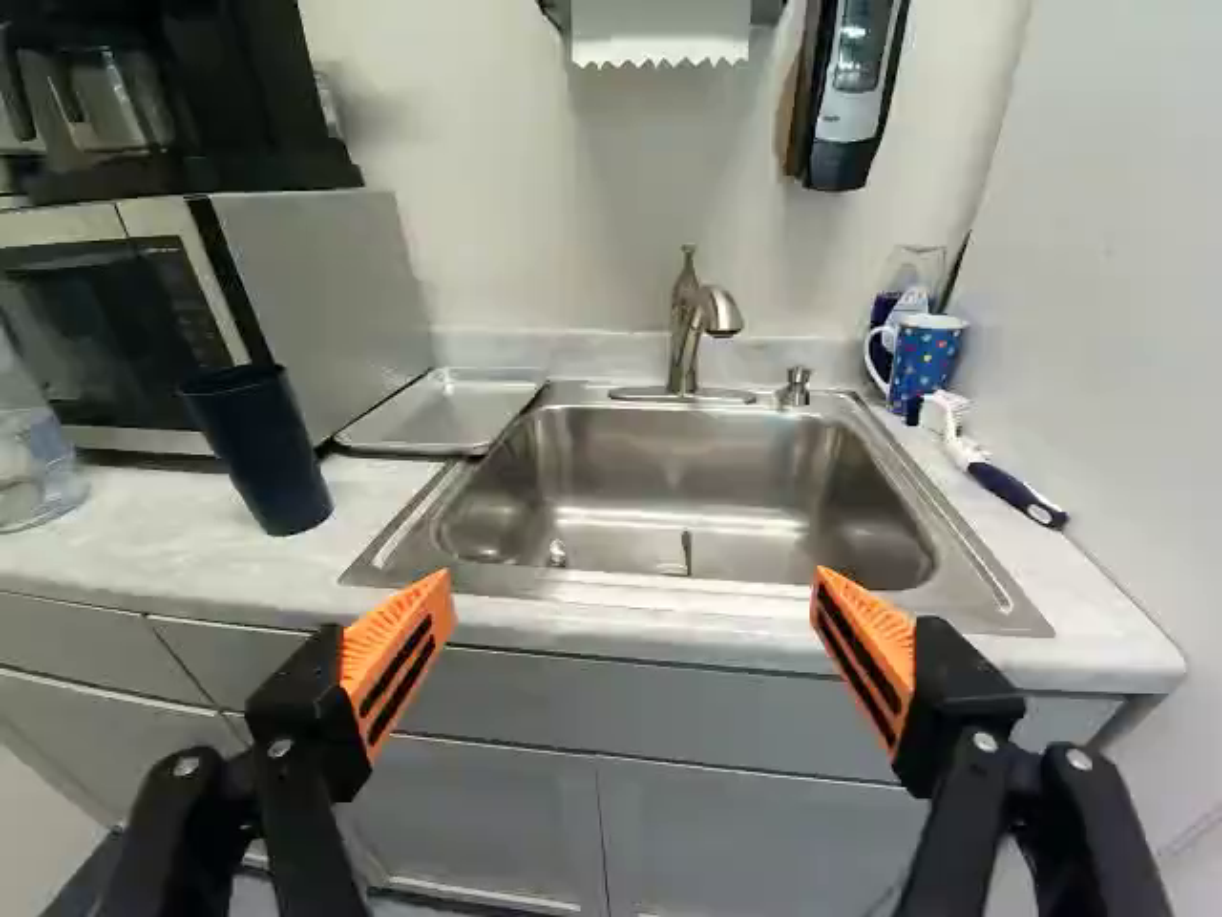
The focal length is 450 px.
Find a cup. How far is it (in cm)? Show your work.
Location: (927, 342)
Endpoints: (901, 319), (940, 387)
Span in pixels = √((940 - 901)² + (387 - 319)²) = 78 px
True span ≈ 11.0 cm
Depth = focal length × true span / span in pixels = 450 × 11.0 / 78 = 63.5 cm
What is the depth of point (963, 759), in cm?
9.9
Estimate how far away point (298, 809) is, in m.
0.090
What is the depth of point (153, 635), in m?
0.434
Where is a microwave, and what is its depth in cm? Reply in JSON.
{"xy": [128, 297], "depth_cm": 44.9}
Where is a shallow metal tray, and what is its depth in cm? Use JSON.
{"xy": [451, 411], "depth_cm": 71.8}
